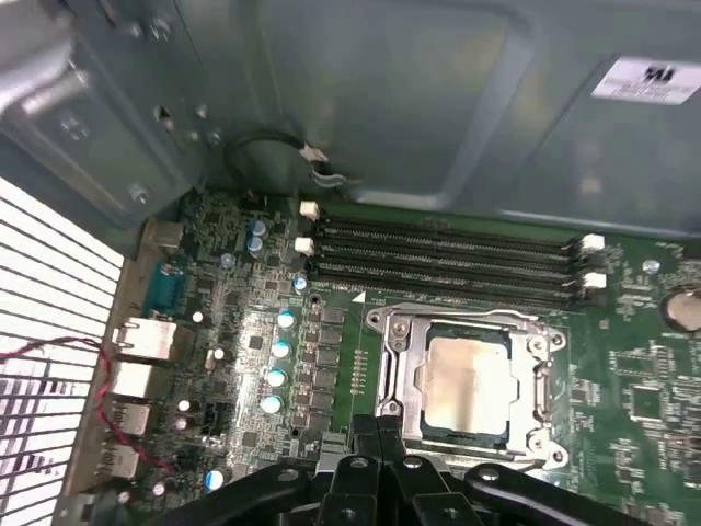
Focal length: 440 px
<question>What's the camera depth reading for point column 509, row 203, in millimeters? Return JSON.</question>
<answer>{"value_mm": 226}</answer>
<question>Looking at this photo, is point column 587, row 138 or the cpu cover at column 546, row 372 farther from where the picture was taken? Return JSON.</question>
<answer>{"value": "cpu cover at column 546, row 372"}</answer>
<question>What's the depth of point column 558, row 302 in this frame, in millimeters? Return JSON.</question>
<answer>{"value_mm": 225}</answer>
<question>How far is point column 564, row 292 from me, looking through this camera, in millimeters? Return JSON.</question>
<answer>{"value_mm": 226}</answer>
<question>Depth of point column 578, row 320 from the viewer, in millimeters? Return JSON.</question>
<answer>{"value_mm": 226}</answer>
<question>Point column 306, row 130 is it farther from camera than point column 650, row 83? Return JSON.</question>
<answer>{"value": true}</answer>
